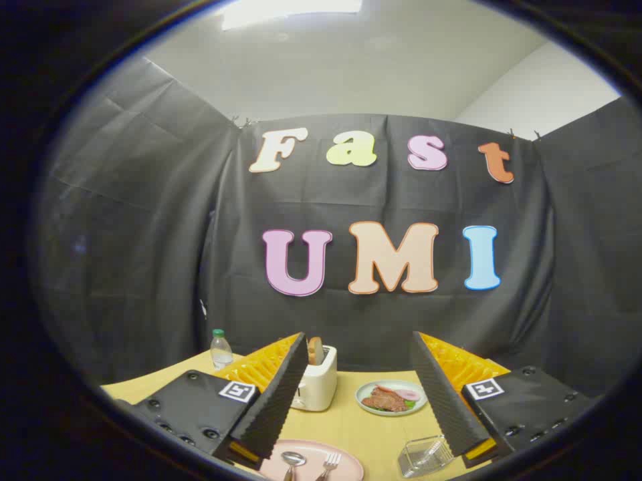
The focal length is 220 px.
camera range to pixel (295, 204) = 92 centimeters.
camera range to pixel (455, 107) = 166 centimeters.
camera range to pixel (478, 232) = 72 centimeters.
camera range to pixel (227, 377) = 8 centimeters.
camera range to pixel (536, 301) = 55 centimeters.
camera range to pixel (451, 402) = 5 centimeters.
